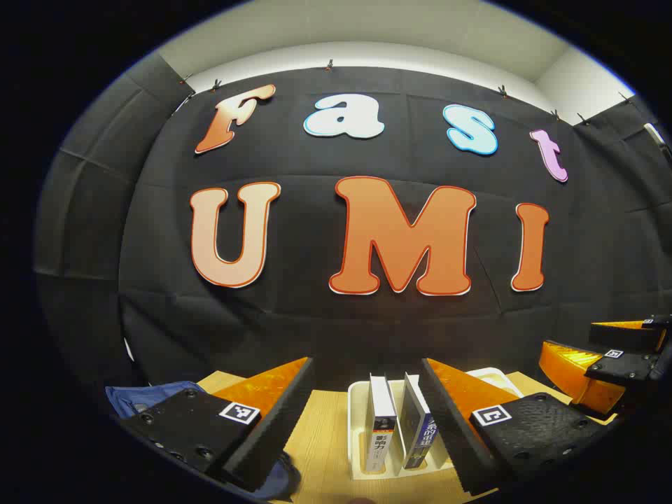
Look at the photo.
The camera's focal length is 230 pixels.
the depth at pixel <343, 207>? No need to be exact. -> 54 cm
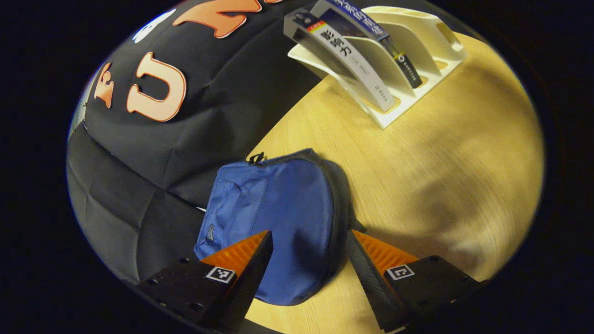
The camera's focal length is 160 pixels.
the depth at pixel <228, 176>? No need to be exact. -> 37 cm
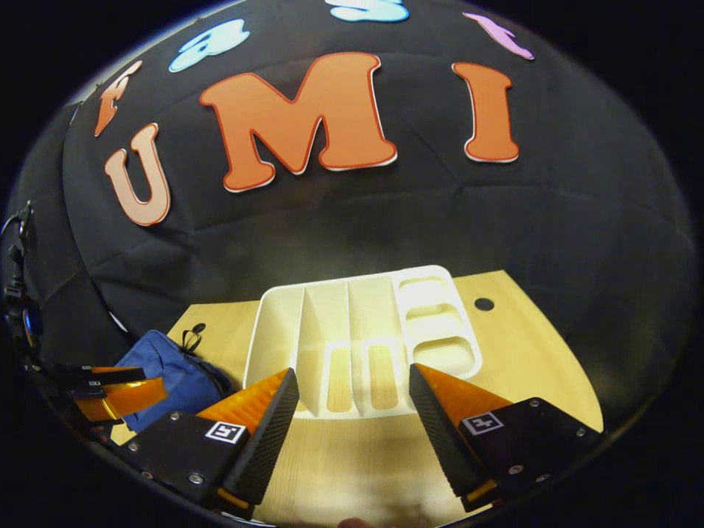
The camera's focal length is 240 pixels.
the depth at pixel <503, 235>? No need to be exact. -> 53 cm
